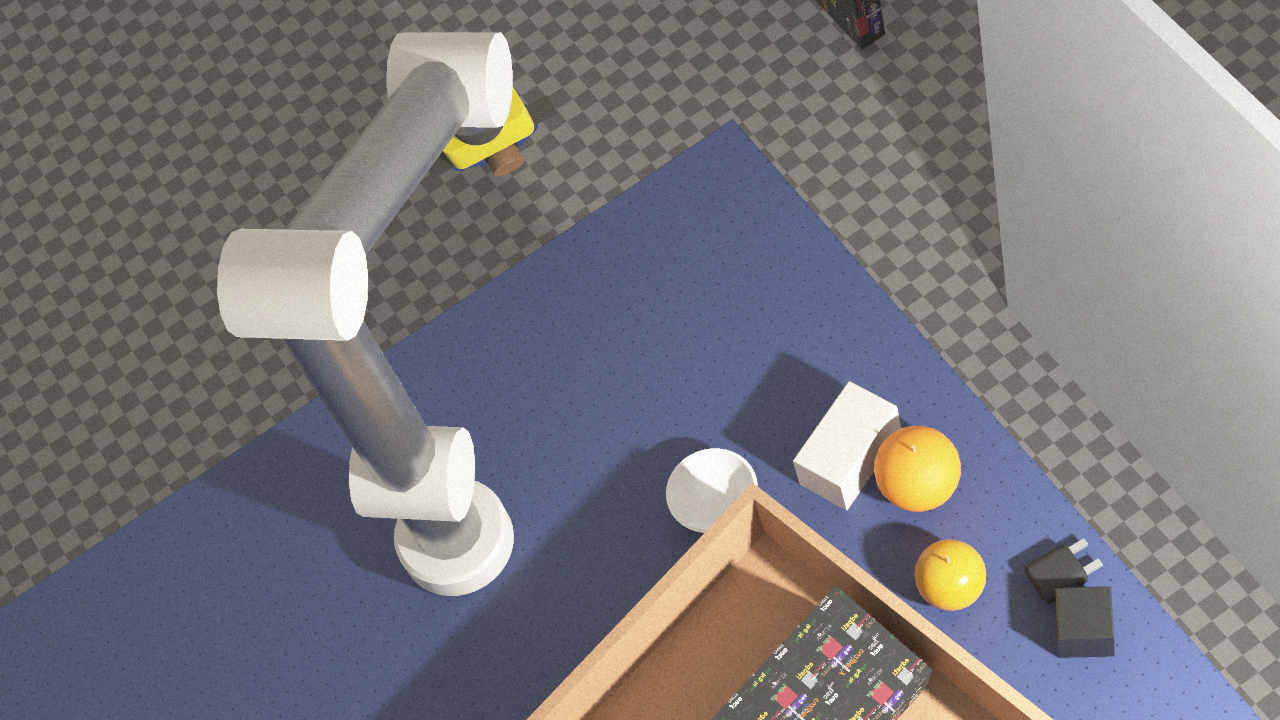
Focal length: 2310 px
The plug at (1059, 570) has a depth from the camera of 6.4ft.
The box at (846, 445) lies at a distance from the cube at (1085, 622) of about 0.8ft.
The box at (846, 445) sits 6.5ft from the camera.
